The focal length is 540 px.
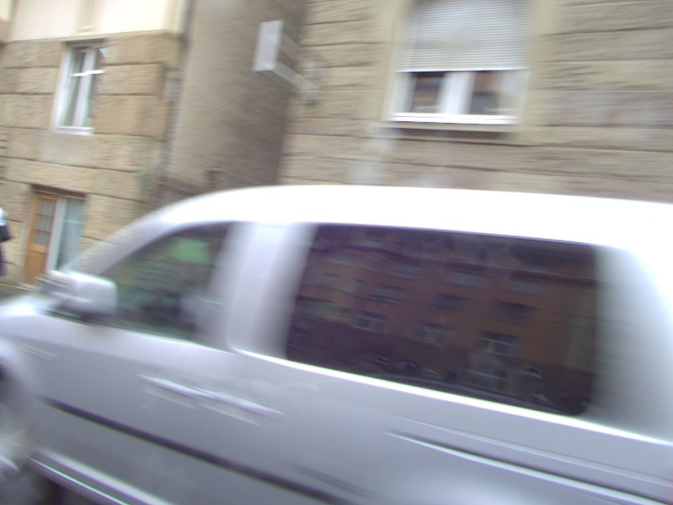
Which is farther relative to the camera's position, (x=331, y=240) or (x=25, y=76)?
(x=25, y=76)

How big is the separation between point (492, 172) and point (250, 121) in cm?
648

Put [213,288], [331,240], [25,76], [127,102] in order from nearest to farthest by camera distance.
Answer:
[331,240] < [213,288] < [127,102] < [25,76]

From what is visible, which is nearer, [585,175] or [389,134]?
[585,175]

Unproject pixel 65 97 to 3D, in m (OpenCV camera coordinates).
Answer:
(-5.50, -3.01, 10.92)

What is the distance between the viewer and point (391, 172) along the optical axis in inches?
273

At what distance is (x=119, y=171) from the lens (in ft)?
31.2

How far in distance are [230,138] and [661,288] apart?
398 inches

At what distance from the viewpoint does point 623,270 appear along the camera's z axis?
1742 mm

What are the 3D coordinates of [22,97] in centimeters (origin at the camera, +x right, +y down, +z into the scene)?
(-652, -310, 1116)

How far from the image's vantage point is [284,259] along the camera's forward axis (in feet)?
7.30

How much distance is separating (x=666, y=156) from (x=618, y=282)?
4.69 meters

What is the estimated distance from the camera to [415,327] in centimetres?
353

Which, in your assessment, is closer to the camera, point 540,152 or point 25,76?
point 540,152

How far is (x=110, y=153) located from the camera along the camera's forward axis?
964 centimetres

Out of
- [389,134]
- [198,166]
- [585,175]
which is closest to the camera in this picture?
[585,175]

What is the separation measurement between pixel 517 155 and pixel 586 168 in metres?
0.74

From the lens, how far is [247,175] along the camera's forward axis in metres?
11.5

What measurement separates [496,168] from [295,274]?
4.59m

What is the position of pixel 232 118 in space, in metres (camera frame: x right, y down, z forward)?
(-2.11, -2.59, 10.98)

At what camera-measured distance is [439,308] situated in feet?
6.12

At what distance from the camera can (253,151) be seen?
38.1ft

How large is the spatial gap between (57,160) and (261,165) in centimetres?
409
